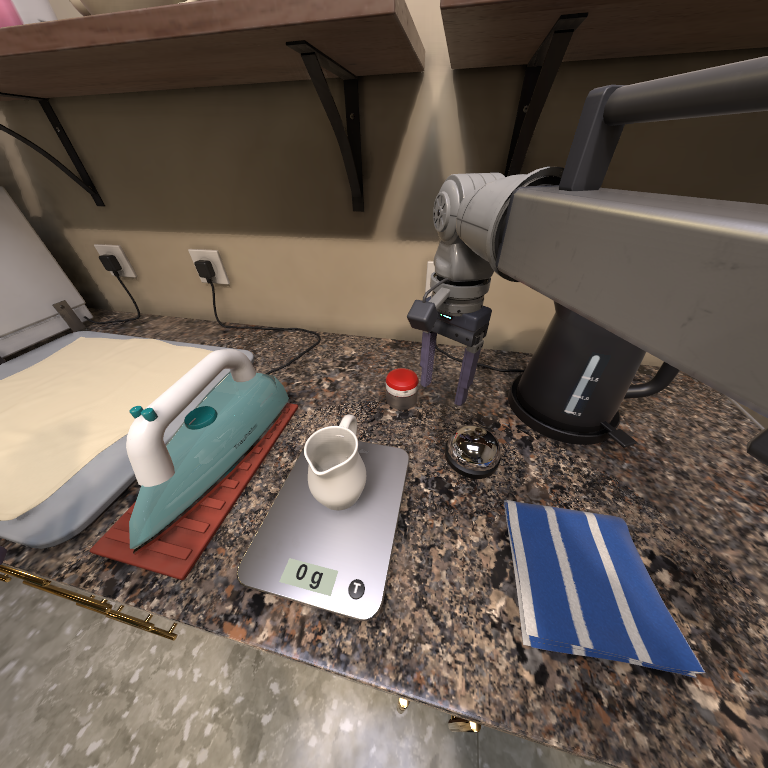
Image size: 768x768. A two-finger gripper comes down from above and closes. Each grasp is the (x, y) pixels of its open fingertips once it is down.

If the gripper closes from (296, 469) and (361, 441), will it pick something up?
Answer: Yes

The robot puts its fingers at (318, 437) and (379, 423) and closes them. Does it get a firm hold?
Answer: No

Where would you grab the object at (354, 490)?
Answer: [[299, 471], [367, 453]]

